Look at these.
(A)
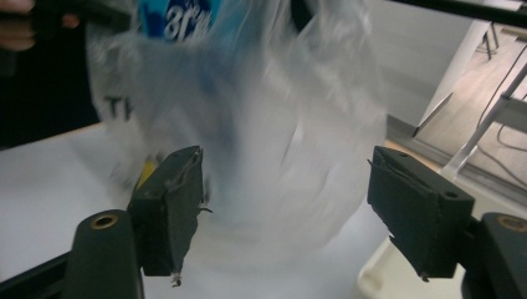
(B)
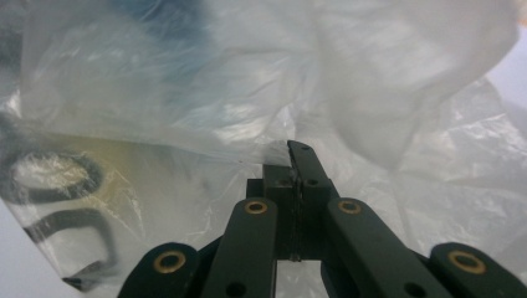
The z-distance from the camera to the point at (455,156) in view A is one hundred fifty-two centimetres.
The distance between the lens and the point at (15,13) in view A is twenty-six centimetres.
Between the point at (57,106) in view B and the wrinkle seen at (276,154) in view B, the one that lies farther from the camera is the point at (57,106) in view B.
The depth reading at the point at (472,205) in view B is seventeen centimetres.
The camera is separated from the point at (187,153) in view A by nine centimetres.
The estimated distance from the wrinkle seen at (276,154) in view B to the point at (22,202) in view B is fourteen centimetres.
